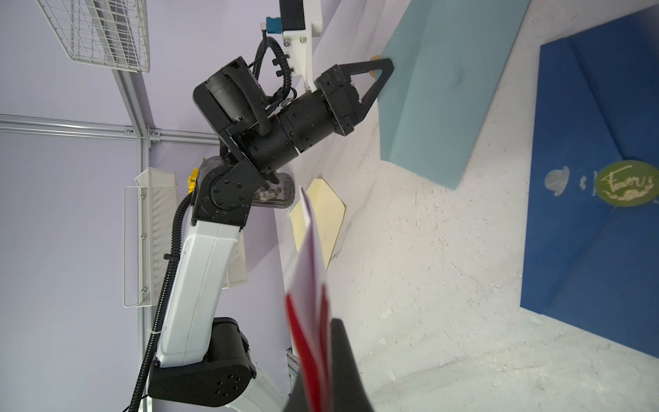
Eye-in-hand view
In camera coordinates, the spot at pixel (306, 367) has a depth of 7 centimetres.
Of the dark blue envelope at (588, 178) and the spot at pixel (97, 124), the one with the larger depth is the spot at pixel (97, 124).
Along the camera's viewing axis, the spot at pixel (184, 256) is 26 centimetres out.
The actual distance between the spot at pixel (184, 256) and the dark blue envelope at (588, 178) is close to 38 centimetres.
